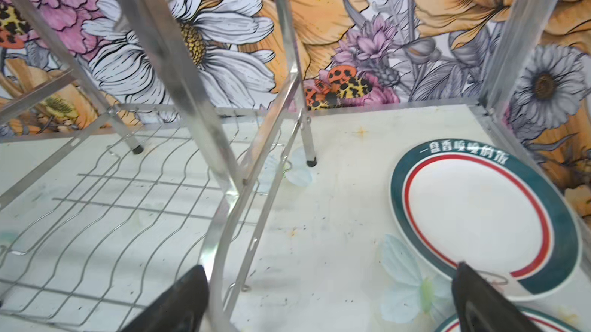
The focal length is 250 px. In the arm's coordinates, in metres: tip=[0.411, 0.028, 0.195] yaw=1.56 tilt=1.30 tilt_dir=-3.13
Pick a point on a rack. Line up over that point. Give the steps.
Rack: pixel (218, 169)
Spot straight below the gripper: below the picture
Gap right in the picture ≈ -0.070 m
Gap up in the picture ≈ 0.061 m
Picture right, in the arm's axes = (cos(yaw), sin(yaw)) = (cos(1.56), sin(1.56)) = (0.011, 1.000)
Picture up, in the arm's axes = (-sin(yaw), cos(yaw)) = (-1.000, 0.011)
Move = gap right × picture right + gap up × picture up = -0.070 × (0.011, 1.000) + 0.061 × (-1.000, 0.011) = (-0.062, -0.069) m
Goal = tip + move = (0.411, 0.028) + (-0.062, -0.069) = (0.349, -0.041) m
Length of the move = √((-0.062)² + (-0.069)²) = 0.093 m
Lined up to begin with (within 0.02 m)? 0.093 ≥ 0.02, so no
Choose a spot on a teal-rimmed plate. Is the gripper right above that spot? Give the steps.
Teal-rimmed plate: pixel (483, 208)
Spot straight below the gripper: below the picture
Gap right in the picture ≈ 0.177 m
Gap up in the picture ≈ 0.142 m
Picture right, in the arm's axes = (cos(yaw), sin(yaw)) = (cos(1.56), sin(1.56)) = (0.011, 1.000)
Picture up, in the arm's axes = (-sin(yaw), cos(yaw)) = (-1.000, 0.011)
Move = gap right × picture right + gap up × picture up = 0.177 × (0.011, 1.000) + 0.142 × (-1.000, 0.011) = (-0.140, 0.179) m
Goal = tip + move = (0.411, 0.028) + (-0.140, 0.179) = (0.271, 0.207) m
Length of the move = √((-0.140)² + 0.179²) = 0.227 m
Lined up (within 0.02 m)? 0.227 ≥ 0.02, so no
